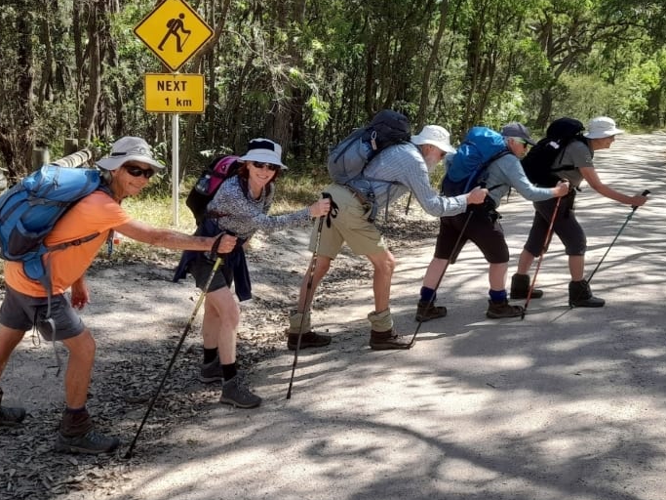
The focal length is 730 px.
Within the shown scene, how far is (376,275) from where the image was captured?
5.78 m

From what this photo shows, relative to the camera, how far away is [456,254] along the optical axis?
6.56 m

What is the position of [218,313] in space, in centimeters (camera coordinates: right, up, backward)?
(-76, -43, -487)

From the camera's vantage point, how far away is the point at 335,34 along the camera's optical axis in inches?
658

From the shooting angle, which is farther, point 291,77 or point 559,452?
point 291,77

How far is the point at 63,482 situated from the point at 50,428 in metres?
0.71

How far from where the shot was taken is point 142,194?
12334 millimetres

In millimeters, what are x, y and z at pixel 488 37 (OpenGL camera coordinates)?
(4351, 5952, -20393)

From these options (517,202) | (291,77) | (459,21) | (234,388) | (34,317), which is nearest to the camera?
(34,317)

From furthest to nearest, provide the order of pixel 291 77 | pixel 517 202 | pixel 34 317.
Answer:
1. pixel 517 202
2. pixel 291 77
3. pixel 34 317

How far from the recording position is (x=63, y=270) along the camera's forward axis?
393 cm

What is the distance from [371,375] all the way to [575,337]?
184 cm

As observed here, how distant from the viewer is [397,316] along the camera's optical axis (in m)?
7.13

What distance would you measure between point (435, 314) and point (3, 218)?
13.6ft

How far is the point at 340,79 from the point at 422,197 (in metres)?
15.0

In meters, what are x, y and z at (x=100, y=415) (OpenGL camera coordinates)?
(-1.54, -1.10, -4.83)

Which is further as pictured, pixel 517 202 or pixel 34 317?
pixel 517 202

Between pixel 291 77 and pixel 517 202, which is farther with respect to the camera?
pixel 517 202

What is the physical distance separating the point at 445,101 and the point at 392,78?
3.82 m

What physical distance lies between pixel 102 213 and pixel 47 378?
1961mm

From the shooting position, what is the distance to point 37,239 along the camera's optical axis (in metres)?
3.73

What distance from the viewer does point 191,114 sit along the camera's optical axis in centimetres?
1104

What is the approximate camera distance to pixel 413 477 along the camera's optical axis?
3.84 m
